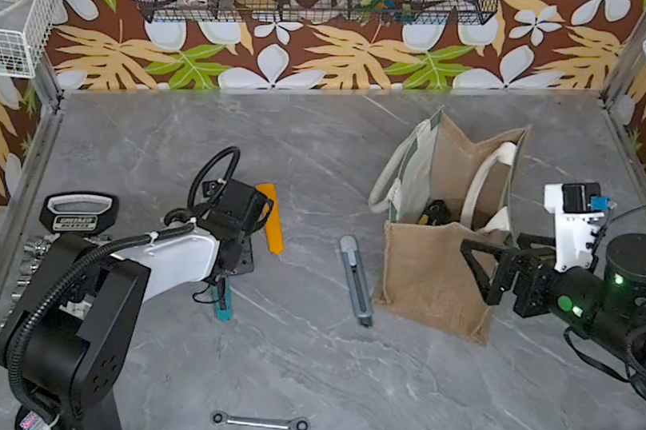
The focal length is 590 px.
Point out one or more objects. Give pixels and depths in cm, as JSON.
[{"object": "small silver wrench", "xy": [297, 424], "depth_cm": 82.1}]
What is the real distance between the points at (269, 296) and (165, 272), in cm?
37.9
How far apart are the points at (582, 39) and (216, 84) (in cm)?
75.1
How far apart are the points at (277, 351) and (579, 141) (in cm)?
71.7
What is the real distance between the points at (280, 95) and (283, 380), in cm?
60.5
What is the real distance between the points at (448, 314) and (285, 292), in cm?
25.8
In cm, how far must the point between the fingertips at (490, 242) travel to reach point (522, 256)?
9.9
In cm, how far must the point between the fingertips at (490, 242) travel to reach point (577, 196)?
13.8
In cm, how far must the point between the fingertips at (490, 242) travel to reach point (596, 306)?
14.8
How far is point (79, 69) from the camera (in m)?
1.213
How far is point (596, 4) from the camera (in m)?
1.099
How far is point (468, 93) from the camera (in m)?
1.239
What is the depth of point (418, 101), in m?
1.222
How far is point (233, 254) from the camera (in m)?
0.744
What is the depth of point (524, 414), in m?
0.835
